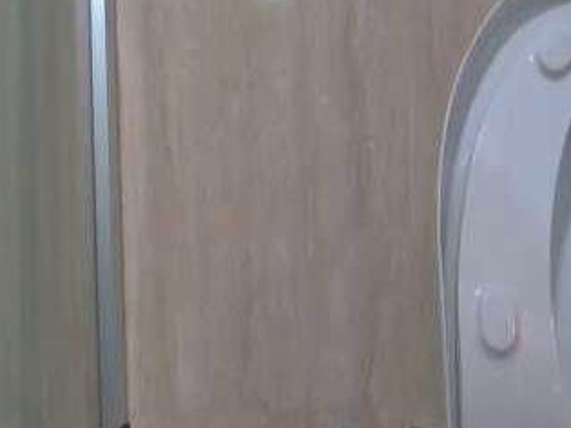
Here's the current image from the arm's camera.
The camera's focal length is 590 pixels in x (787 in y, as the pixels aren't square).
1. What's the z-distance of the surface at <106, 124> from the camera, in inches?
34.5
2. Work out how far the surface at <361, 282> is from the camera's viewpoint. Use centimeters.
87.3
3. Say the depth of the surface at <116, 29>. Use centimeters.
92.5
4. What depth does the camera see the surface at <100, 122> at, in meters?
0.876
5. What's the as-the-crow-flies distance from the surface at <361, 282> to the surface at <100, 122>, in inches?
17.0
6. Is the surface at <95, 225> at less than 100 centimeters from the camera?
yes
